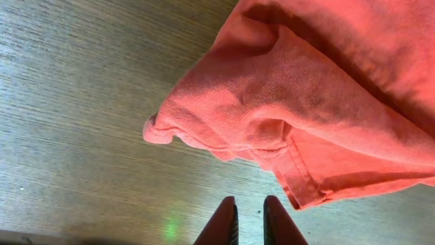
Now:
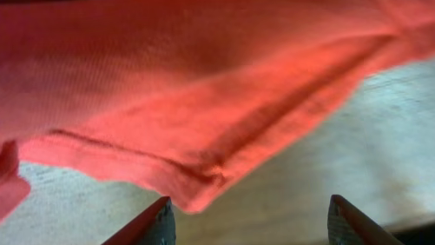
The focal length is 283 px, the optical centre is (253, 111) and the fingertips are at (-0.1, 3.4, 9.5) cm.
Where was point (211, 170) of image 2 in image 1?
[327, 191]
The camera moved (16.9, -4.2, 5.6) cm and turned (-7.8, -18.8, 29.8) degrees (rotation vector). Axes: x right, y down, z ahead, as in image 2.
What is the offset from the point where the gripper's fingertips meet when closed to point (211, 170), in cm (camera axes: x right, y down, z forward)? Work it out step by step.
Same point in image 1: (327, 191)
Lens distortion: small
With the camera's turn undone = (327, 191) rotated by (7.8, 18.8, -29.8) degrees = (460, 82)
Parallax in x = 460 - 211 = 249 px
Pixels from centre = 460 - 253 = 207 px
Depth = (focal length * move right - pixels from centre * move ahead) / parallax = (283 * 16.9 - 207 * 5.6) / 249 = (4782.7 - 1159.2) / 249 = 3623.5 / 249 = 14.6 cm
Right of the camera = (x - centre x) * depth / focal length = (211 - 253) * 14.6 / 283 = -2.2 cm
Down from the camera = (y - centre y) * depth / focal length = (170 - 111) * 14.6 / 283 = 3.0 cm
From the fingertips = (right, down, depth) - fingertips = (-2.2, 3.0, 14.6) - (-0.1, 3.4, 9.5) = (-2.1, -0.4, 5.1) cm
Is that point where the fingertips would close? no
